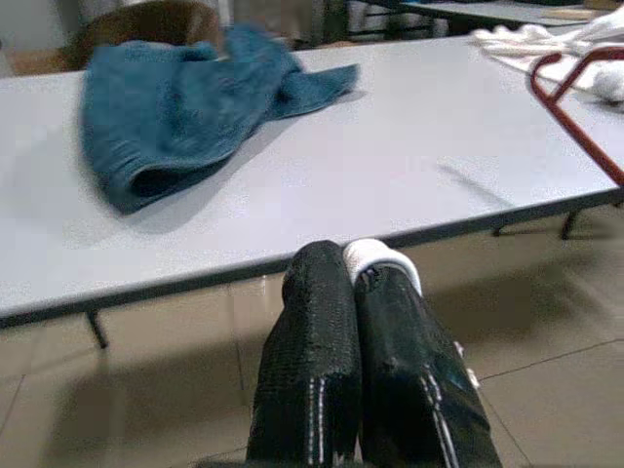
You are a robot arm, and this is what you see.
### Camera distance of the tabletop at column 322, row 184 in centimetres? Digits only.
33.5

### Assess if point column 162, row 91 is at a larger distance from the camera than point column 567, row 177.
Yes

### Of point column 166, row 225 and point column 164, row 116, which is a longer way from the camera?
point column 164, row 116

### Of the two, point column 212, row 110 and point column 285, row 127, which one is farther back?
point column 285, row 127

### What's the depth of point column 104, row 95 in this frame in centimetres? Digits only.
34.7

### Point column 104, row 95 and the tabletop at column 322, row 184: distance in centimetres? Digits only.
20.8

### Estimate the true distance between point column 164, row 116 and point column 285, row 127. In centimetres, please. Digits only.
13.2

